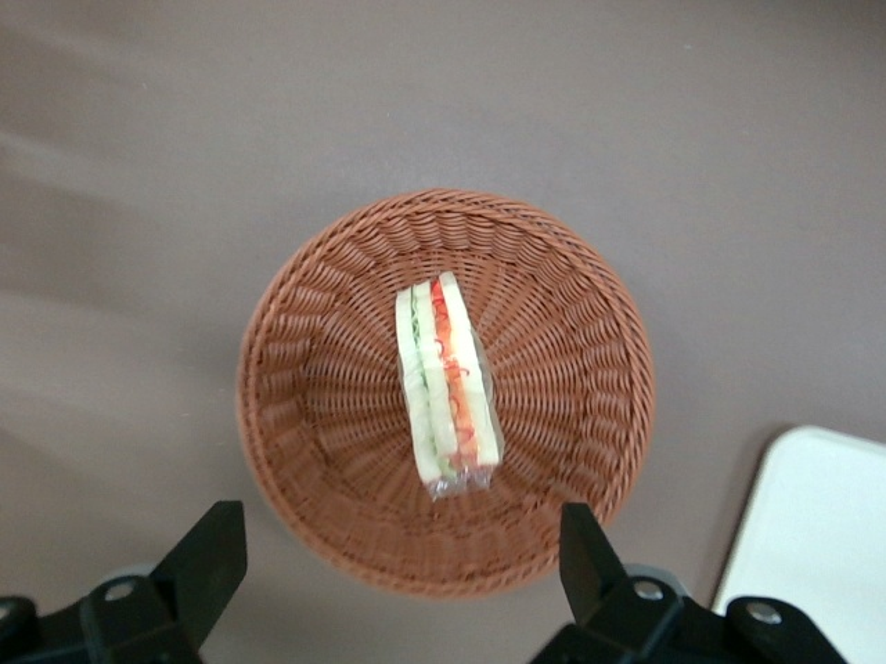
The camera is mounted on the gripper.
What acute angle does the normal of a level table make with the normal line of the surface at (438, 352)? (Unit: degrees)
42
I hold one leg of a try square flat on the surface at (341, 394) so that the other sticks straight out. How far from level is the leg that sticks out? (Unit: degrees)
85
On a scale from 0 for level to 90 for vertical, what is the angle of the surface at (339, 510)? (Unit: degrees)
52
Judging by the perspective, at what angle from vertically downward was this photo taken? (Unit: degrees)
5
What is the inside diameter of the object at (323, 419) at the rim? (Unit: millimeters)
275
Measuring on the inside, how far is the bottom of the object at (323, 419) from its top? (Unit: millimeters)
45
